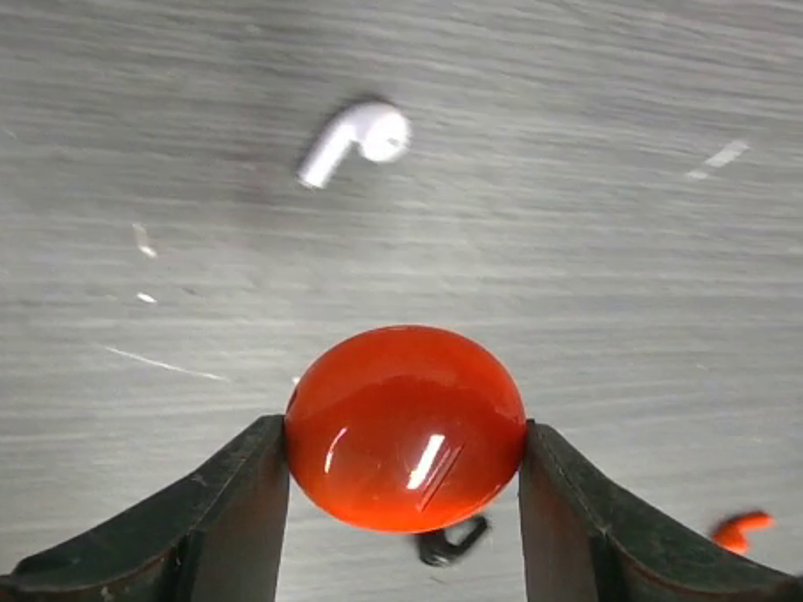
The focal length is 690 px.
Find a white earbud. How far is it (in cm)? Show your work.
Location: (369, 126)
Opposite edges: (304, 159), (406, 119)
Apparent size = sqrt((406 - 304)**2 + (159 - 119)**2) = 110 px
Physical size ~ 3.0 cm
Depth = focal length * physical size / apparent size = 690 * 3.0 / 110 = 18.8 cm
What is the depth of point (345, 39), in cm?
18.0
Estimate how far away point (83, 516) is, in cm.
23.0
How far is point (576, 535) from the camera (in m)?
0.088
